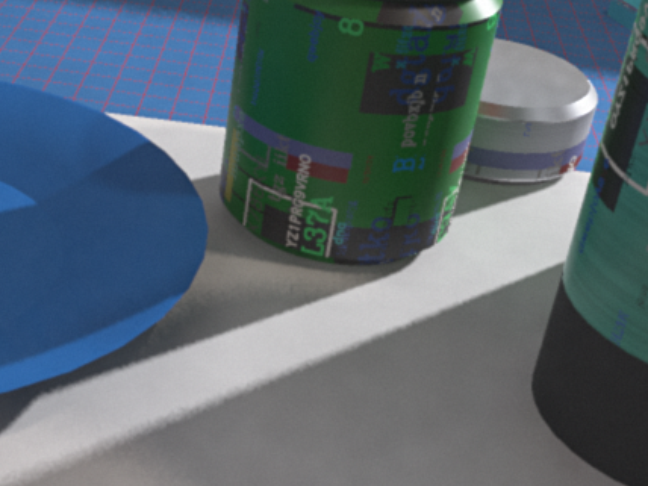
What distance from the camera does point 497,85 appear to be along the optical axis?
20.73 inches

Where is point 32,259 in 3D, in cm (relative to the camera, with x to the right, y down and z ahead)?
(-9.7, 0.6, 41.4)

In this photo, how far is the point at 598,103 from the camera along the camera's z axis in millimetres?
622

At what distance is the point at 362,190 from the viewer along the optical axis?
1.410ft

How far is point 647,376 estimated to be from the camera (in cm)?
35.3

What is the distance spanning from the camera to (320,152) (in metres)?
0.424

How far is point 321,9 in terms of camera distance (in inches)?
15.85

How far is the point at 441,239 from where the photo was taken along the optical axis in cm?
46.6

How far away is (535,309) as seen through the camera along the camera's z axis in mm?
445

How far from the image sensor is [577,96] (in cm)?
52.9
